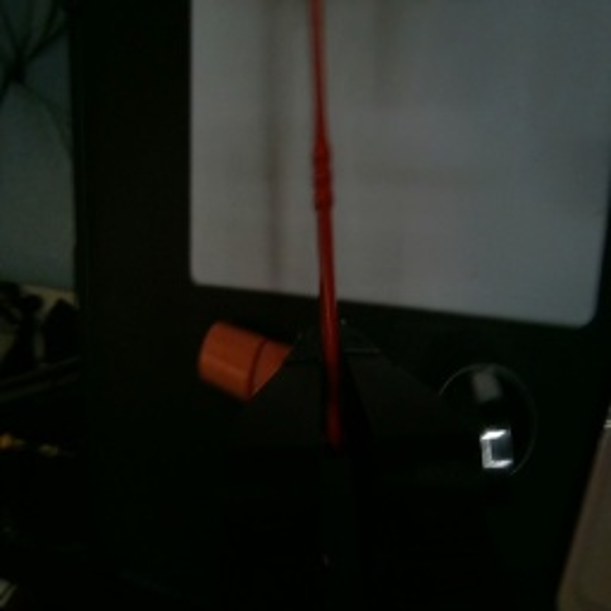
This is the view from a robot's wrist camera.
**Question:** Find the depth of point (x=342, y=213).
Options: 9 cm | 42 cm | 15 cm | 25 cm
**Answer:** 25 cm

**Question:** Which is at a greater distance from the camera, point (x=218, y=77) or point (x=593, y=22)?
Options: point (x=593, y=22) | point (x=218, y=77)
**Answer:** point (x=218, y=77)

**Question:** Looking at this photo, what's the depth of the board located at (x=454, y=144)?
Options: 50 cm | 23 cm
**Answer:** 23 cm

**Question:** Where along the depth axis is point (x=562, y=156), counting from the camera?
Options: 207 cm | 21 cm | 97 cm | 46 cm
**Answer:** 21 cm

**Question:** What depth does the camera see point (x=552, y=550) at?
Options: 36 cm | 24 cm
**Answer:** 24 cm

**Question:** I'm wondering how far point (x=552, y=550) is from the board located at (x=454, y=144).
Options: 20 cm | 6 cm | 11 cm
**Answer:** 20 cm

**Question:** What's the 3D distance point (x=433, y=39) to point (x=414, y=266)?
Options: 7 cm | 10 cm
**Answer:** 10 cm

